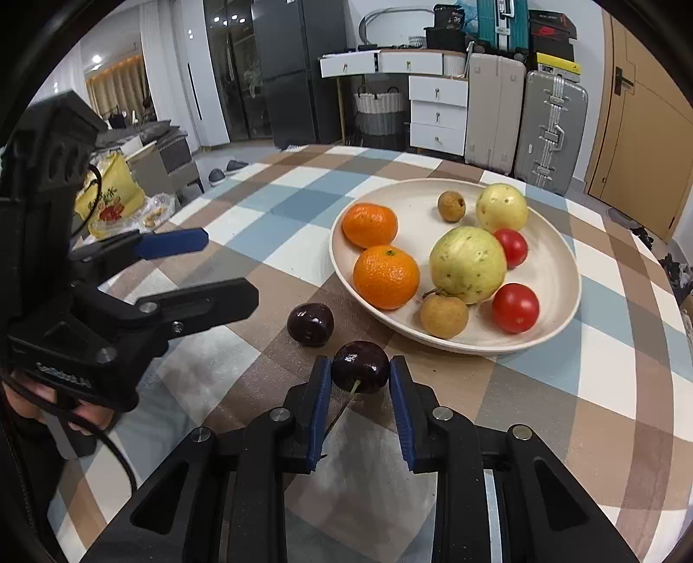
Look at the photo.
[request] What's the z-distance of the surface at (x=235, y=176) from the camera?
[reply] 46.1 centimetres
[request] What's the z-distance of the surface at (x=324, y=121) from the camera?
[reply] 189.8 centimetres
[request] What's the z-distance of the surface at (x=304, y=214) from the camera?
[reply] 31.7 centimetres
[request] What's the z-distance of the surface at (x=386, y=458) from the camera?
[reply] 13.8 centimetres
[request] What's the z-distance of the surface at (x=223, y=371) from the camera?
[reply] 18.2 centimetres
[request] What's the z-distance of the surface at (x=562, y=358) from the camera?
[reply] 16.1 centimetres
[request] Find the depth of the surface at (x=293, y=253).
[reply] 26.7 centimetres
